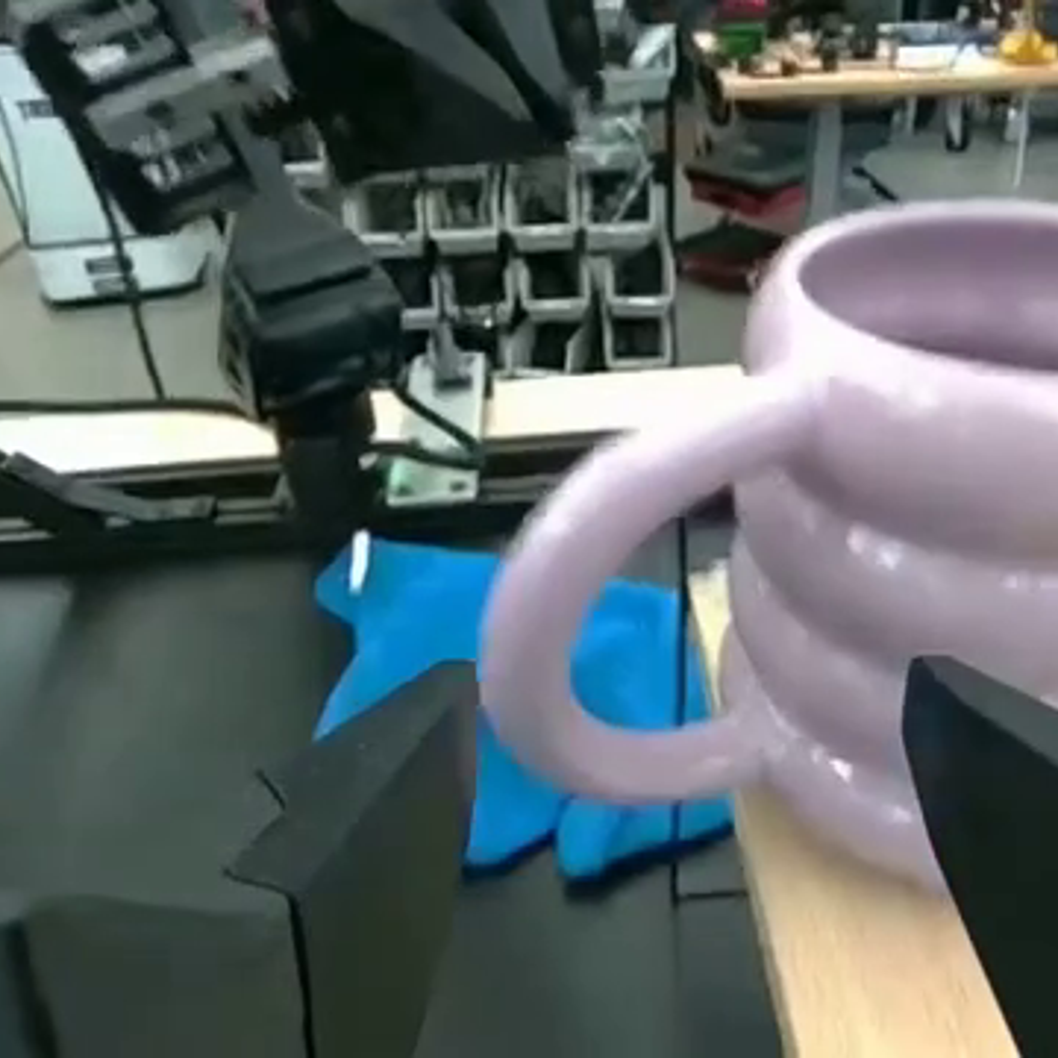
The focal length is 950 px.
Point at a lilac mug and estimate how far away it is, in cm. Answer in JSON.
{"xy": [1009, 439], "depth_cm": 11.5}
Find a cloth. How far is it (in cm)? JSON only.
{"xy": [412, 612], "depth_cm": 44.6}
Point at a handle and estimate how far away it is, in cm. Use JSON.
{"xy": [662, 468], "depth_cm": 12.4}
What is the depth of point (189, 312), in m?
3.032
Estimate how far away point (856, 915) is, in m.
0.167
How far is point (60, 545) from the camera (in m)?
0.518
